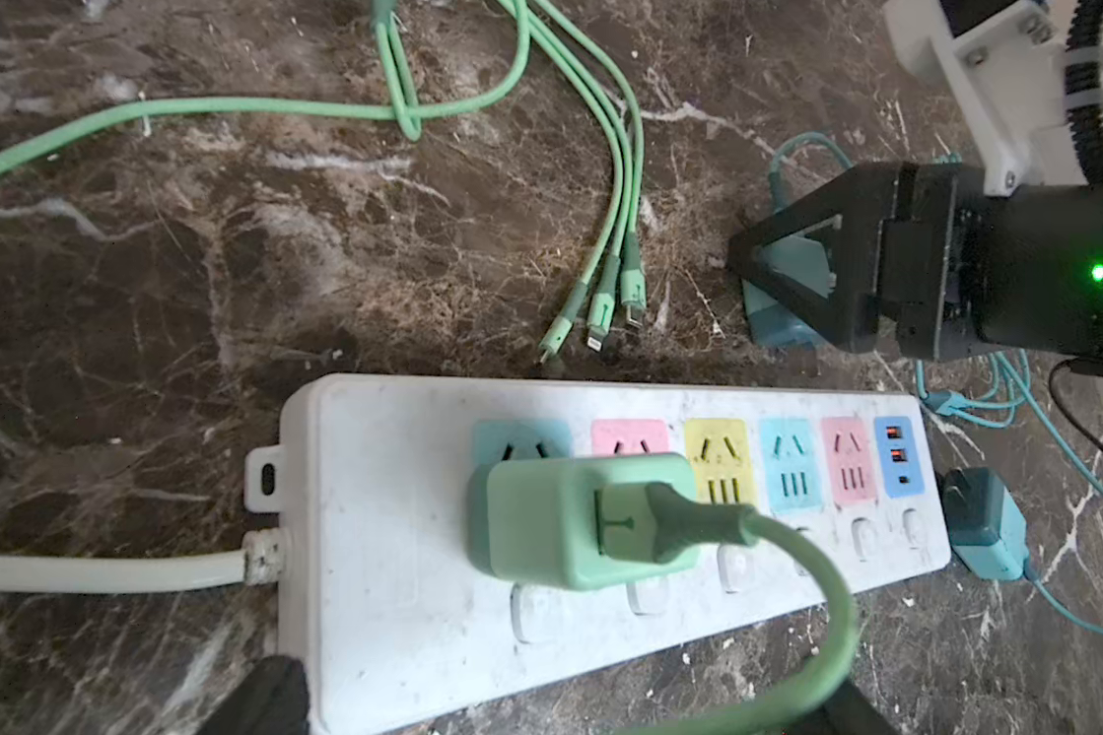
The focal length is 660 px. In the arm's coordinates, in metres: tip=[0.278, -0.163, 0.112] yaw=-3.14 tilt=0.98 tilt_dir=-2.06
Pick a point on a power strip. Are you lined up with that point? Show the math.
Power strip: pixel (395, 545)
Spot straight below the gripper: (363, 649)
Error right in the image: about 0.006 m
Error up in the image: about 0.022 m
Image right, in the arm's axes = (cos(yaw), sin(yaw)) = (cos(-3.14), sin(-3.14)) = (-1.000, -0.002)
Image up, in the arm's axes = (-sin(yaw), cos(yaw)) = (0.002, -1.000)
Move = error right * image right + error up * image up = 0.006 * (-1.000, -0.002) + 0.022 * (0.002, -1.000) = (-0.006, -0.022) m
New position = tip + move = (0.278, -0.163) + (-0.006, -0.022) = (0.272, -0.185) m
Distance to move = sqrt((-0.006)^2 + (-0.022)^2) = 0.023 m
Lined up (within 0.02 m)? 0.023 >= 0.02, so no
